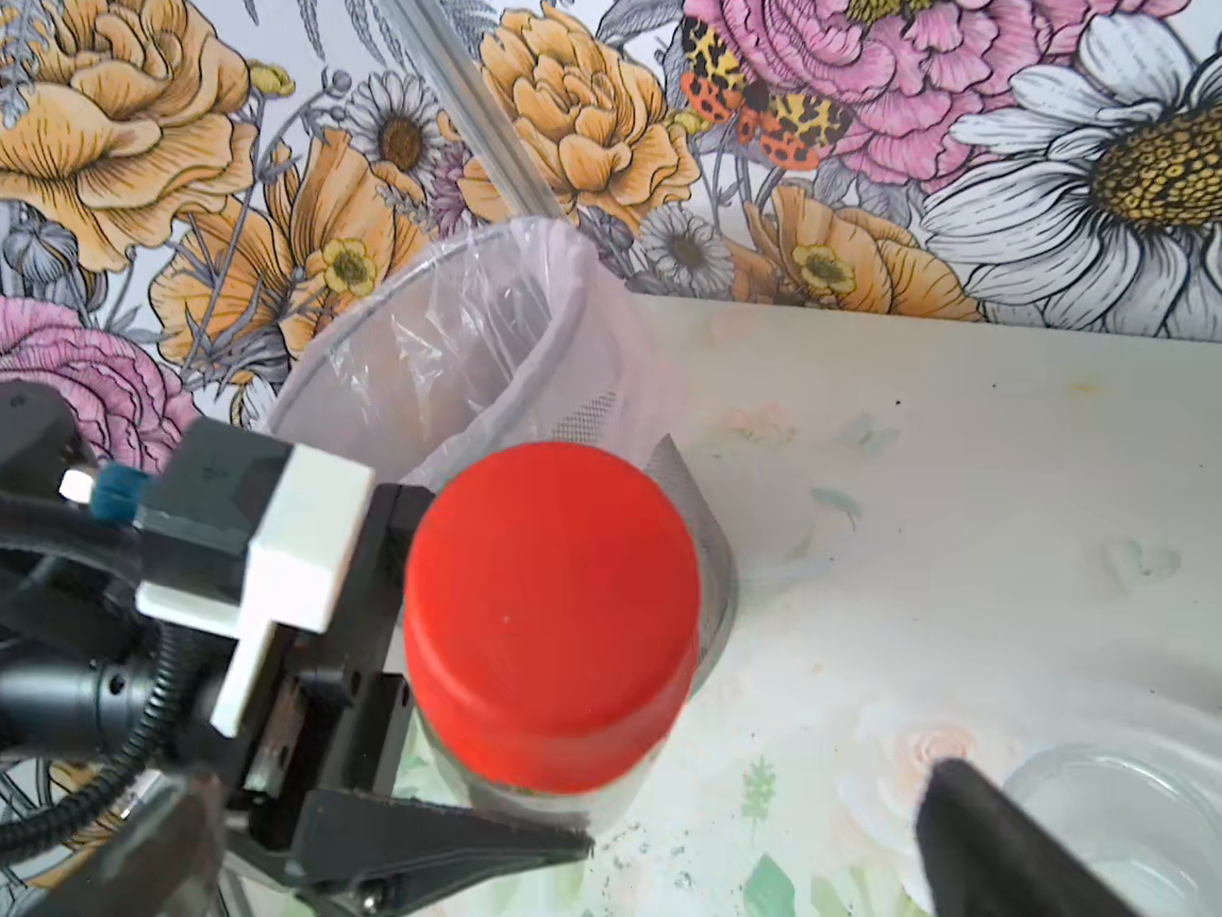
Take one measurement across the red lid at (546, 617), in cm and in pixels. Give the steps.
True size ~ 6.0 cm
Edge pixels: (405, 613), (698, 623)
Apparent size = sqrt((698 - 405)**2 + (623 - 613)**2) = 293 px
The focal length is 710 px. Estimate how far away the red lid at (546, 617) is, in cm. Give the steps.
Depth = focal length * true size / apparent size = 710 * 6.0 / 293 = 14.5 cm
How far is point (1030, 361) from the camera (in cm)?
54.8
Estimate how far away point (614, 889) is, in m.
0.46
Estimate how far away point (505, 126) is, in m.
0.83
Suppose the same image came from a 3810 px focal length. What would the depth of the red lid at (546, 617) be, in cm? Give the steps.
Depth = focal length * true size / apparent size = 3810 * 6.0 / 293 = 78.0 cm
